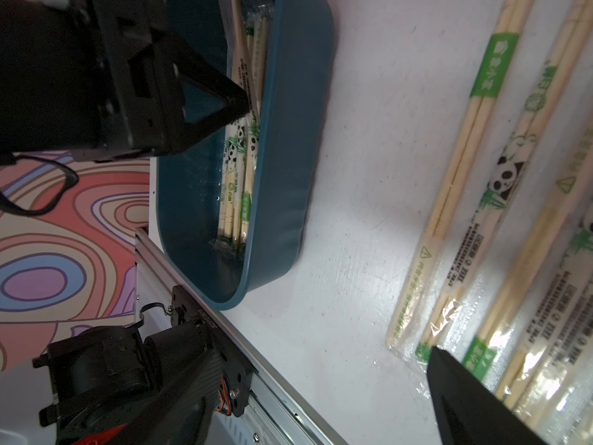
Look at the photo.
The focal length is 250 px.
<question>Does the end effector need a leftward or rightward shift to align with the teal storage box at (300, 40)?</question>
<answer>left</answer>
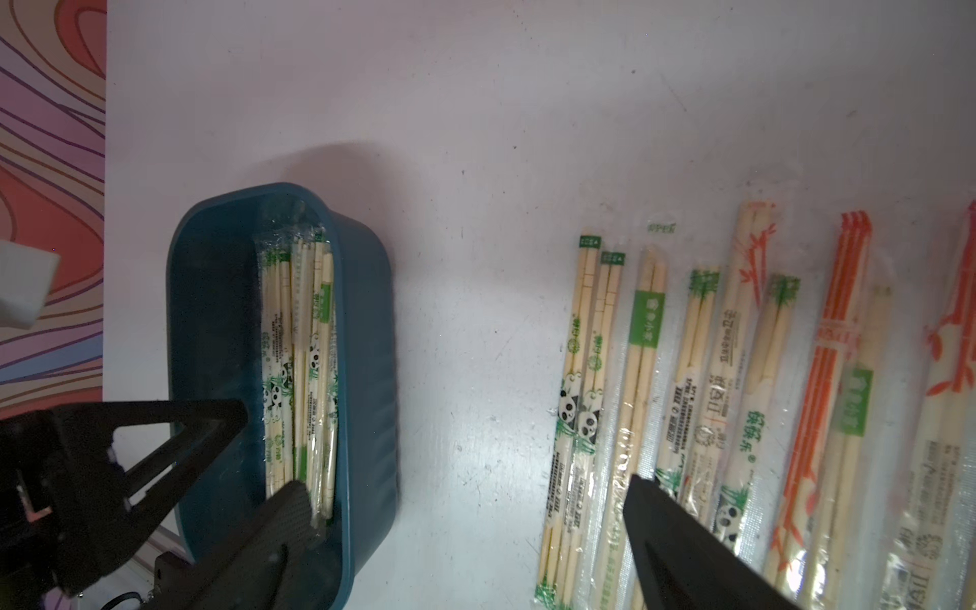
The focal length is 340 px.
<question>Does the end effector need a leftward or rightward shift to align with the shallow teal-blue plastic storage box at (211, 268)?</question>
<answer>left</answer>
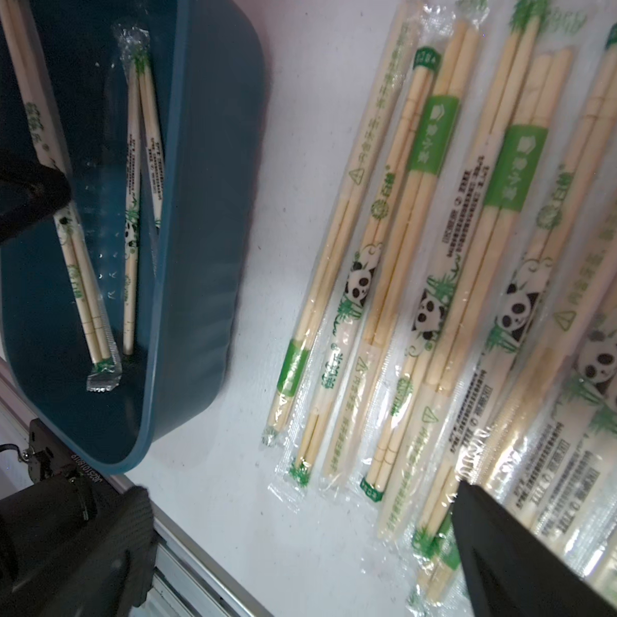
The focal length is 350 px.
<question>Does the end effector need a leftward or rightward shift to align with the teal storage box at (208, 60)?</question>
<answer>left</answer>
